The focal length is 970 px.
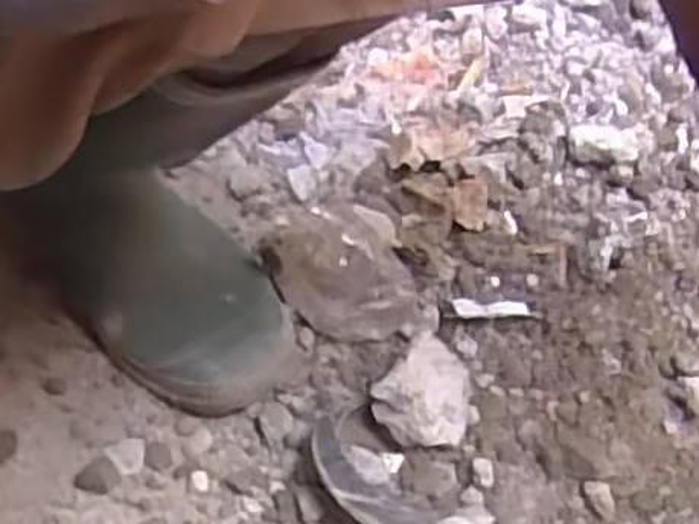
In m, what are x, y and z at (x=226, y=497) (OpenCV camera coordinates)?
(-0.069, 0.131, 0.539)

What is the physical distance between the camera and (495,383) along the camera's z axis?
58.4cm

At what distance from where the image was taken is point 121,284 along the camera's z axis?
565 millimetres

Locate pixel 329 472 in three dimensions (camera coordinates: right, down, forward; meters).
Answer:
(-0.010, 0.109, 0.499)

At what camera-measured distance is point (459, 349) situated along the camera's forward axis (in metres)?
0.60

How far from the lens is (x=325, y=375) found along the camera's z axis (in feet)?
1.93

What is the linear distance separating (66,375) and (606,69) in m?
0.46

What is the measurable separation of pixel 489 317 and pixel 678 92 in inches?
10.87

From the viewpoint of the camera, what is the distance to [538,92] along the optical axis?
2.417 ft

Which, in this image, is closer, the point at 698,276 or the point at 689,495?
the point at 689,495

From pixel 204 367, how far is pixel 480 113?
29.8cm

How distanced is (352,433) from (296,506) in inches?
1.99

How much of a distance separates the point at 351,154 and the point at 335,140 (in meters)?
0.02

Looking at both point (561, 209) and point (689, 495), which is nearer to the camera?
point (689, 495)

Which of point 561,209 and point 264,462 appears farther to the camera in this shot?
point 561,209

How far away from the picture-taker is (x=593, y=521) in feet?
1.74

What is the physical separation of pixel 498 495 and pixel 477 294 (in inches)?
5.52

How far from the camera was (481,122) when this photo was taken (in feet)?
2.32

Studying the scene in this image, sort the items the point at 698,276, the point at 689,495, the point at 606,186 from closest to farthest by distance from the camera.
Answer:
1. the point at 689,495
2. the point at 698,276
3. the point at 606,186

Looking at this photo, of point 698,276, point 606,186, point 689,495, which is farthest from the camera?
point 606,186

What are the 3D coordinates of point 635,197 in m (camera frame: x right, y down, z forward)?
(0.198, -0.045, 0.669)

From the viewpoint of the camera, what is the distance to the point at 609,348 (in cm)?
59.8

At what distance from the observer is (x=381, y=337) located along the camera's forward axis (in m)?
0.60
